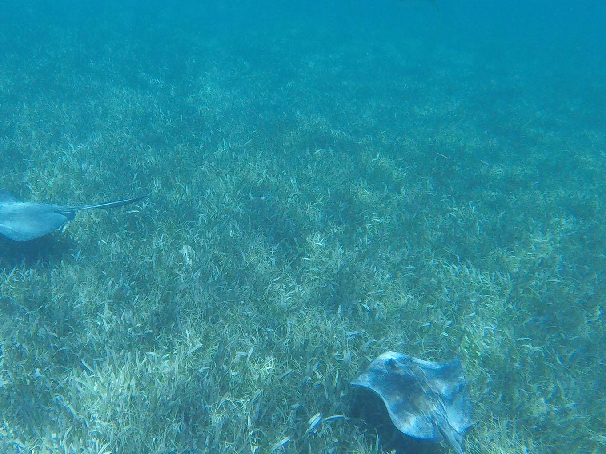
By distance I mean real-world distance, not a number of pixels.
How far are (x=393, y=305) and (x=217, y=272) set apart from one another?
235cm

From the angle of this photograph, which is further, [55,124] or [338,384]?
[55,124]

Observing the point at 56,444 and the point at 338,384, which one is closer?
the point at 56,444

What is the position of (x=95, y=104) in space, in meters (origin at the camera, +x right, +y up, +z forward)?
(-6.09, 3.60, 11.91)

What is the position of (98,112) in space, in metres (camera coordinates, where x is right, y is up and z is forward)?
(-5.81, 3.27, 11.52)

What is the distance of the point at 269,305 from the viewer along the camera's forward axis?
5.59m

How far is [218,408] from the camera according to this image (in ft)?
13.1

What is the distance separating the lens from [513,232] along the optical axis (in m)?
9.04

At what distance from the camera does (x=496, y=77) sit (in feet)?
76.2

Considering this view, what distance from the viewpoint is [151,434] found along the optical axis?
3625mm

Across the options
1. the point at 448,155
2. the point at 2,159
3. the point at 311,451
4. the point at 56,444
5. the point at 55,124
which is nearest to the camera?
the point at 56,444

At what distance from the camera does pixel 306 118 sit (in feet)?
43.9

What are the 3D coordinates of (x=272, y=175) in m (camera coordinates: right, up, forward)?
(-0.73, 1.08, 9.29)

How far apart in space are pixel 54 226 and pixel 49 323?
4.84 ft

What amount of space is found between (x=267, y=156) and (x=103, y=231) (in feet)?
15.7

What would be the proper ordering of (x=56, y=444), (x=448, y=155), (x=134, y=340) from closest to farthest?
(x=56, y=444) → (x=134, y=340) → (x=448, y=155)

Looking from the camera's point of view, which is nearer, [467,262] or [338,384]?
[338,384]

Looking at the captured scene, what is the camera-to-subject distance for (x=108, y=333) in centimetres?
461

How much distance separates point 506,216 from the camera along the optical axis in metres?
9.70

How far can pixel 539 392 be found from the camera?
5.56 meters

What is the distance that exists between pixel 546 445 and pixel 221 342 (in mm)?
3340

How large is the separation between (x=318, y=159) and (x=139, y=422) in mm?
7820

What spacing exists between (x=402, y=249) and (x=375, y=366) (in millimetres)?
3235
